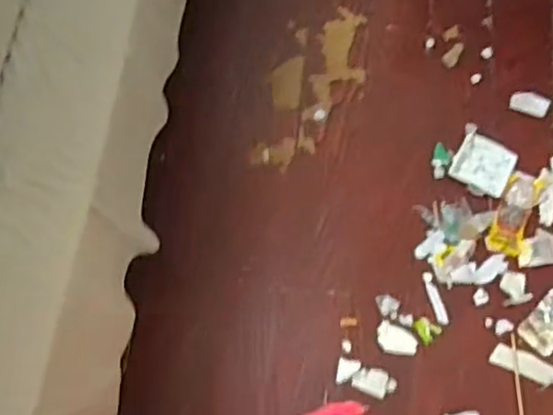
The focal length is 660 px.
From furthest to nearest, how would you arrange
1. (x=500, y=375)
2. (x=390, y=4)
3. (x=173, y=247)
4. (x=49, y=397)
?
(x=390, y=4) → (x=173, y=247) → (x=500, y=375) → (x=49, y=397)

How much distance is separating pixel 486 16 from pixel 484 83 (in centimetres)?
17.0

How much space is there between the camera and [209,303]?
4.685 feet

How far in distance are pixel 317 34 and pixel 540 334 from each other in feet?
2.82

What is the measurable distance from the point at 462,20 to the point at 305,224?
65.1 cm

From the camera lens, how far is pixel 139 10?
3.893 ft

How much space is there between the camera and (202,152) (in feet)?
5.03

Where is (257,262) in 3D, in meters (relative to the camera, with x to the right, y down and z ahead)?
(-0.040, 0.120, 1.448)

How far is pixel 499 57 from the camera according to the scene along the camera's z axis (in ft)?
5.22

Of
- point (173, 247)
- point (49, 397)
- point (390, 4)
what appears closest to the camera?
point (49, 397)

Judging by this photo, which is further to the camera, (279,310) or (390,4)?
(390,4)

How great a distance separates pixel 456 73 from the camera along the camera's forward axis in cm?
159.0

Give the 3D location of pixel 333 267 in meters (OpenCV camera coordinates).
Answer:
(0.123, 0.130, 1.424)

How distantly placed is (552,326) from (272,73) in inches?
33.38

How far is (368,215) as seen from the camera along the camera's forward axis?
146.0cm

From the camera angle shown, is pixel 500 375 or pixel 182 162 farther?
pixel 182 162

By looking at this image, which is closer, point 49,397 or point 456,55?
point 49,397

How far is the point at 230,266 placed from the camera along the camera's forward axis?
1450mm

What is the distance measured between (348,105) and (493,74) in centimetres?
35.6

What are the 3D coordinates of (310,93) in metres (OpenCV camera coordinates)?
(0.081, -0.272, 1.583)

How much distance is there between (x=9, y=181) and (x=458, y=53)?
1.07 meters

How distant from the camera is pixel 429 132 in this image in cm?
152.8

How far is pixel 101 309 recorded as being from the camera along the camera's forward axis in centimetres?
111.7
